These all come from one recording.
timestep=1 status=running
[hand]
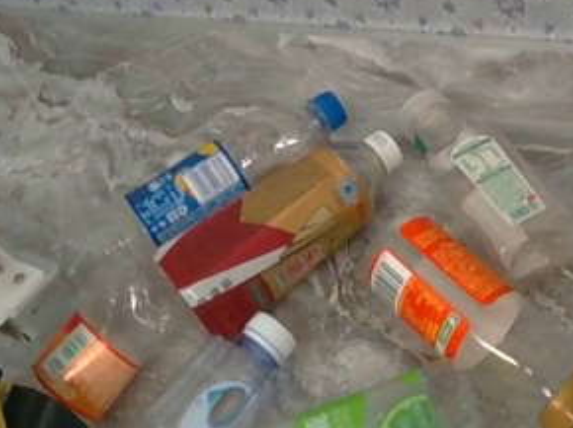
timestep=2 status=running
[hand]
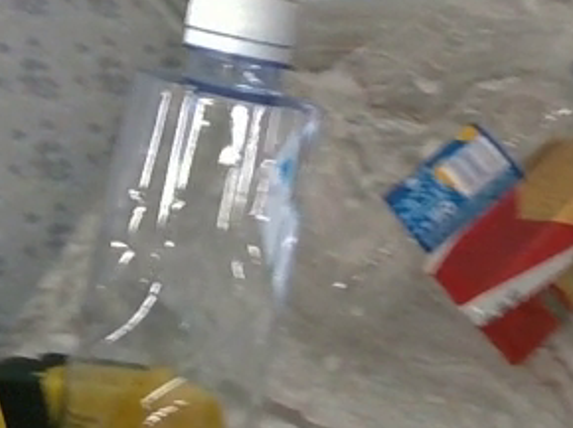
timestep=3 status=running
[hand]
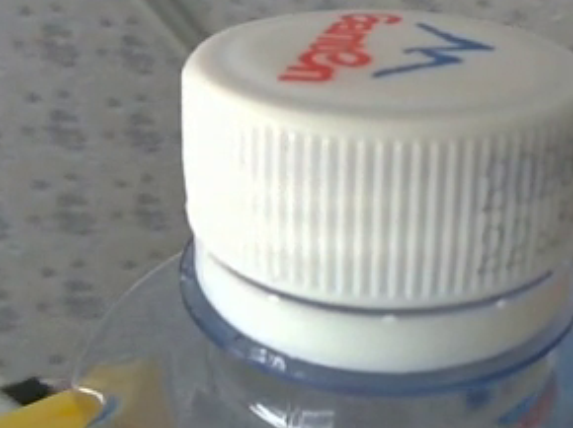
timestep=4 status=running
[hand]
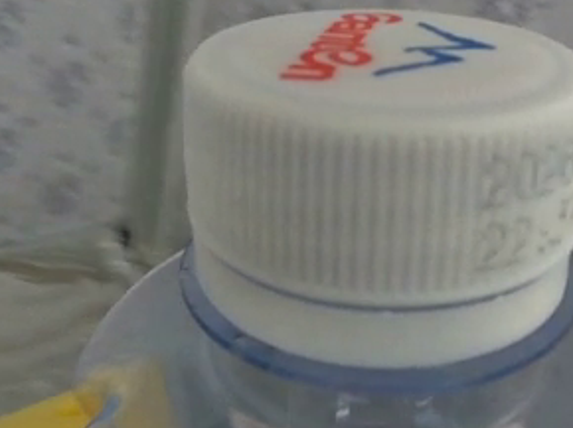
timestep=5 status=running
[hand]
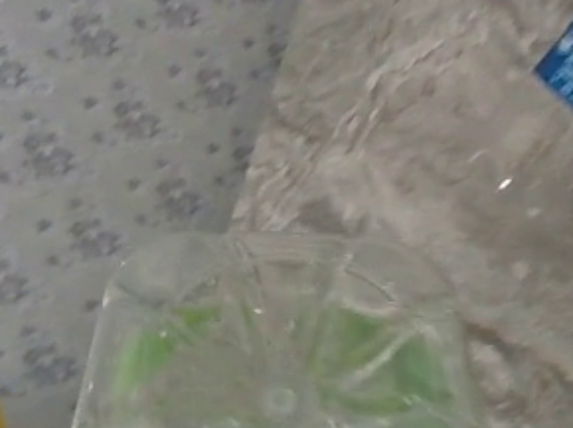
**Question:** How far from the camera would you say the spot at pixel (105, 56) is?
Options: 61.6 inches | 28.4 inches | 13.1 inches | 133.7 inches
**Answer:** 28.4 inches

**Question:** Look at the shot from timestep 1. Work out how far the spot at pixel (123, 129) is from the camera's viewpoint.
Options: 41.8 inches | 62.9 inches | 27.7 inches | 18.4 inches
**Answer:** 27.7 inches

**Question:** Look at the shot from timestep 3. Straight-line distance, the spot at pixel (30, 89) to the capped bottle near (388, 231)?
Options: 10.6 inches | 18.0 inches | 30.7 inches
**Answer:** 30.7 inches

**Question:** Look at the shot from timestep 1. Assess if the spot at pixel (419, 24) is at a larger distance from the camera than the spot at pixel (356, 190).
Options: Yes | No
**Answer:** Yes

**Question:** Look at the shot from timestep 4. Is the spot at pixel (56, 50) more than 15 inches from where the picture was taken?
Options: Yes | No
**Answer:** Yes

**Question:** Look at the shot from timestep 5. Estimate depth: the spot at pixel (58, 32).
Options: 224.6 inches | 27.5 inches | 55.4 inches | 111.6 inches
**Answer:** 27.5 inches

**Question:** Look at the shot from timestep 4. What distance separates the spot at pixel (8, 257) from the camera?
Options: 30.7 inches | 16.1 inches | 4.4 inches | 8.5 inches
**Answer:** 30.7 inches

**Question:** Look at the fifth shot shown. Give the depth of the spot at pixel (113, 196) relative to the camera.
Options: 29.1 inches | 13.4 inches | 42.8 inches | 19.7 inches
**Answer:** 29.1 inches

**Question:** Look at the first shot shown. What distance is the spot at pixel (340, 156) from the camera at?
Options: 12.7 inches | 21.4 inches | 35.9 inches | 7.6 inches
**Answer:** 21.4 inches

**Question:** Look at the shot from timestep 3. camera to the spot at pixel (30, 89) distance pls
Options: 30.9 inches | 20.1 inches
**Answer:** 30.9 inches

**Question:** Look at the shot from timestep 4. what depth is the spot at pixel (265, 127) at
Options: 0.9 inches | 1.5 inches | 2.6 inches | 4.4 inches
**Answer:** 2.6 inches

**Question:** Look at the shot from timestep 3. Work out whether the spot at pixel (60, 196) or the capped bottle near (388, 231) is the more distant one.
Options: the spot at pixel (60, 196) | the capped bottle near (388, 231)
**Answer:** the spot at pixel (60, 196)

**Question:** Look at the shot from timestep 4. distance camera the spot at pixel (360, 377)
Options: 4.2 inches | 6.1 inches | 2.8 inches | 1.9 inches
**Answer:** 2.8 inches

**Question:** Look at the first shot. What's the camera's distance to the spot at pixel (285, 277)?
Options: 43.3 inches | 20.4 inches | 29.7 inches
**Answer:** 20.4 inches

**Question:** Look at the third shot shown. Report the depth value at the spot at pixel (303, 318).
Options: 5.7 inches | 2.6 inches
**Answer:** 2.6 inches

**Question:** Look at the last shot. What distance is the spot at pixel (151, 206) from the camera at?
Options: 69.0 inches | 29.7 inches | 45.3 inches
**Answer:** 29.7 inches

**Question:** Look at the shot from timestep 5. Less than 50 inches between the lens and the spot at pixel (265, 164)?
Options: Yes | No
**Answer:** Yes

